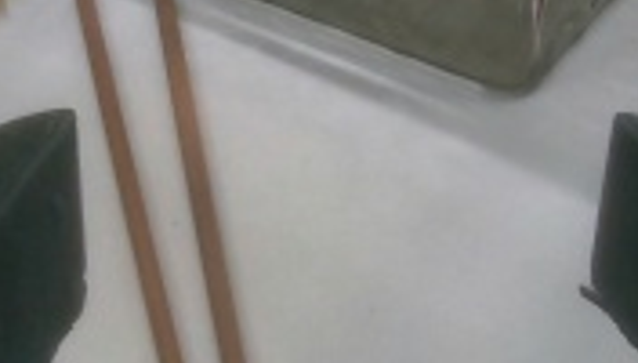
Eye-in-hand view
**Less than 0.4m from the camera: is that where the spot at (183, 197) is?**
Yes

**Tell me the depth offset from the spot at (360, 215) to the spot at (309, 59). In meters, please. Round it. Use a full sentence.**
Seen from the camera, the spot at (309, 59) lies further off than the spot at (360, 215) by about 0.05m.

**is the spot at (38, 219) closer than 0.2m to the camera**
Yes

**how far away is the spot at (483, 176) from the camera in this shot
In meters, please. Round it. Use a full sentence.**
The z-distance from the camera to the spot at (483, 176) is 0.23m.

**Does the spot at (549, 343) lie farther from the camera than the spot at (324, 9)?**
No

**Between the spot at (309, 59) and the spot at (549, 343), how far is it? In meters, please. Round it. Use a full sentence.**
Measured in 3D, the distance from the spot at (549, 343) to the spot at (309, 59) is 0.13m.

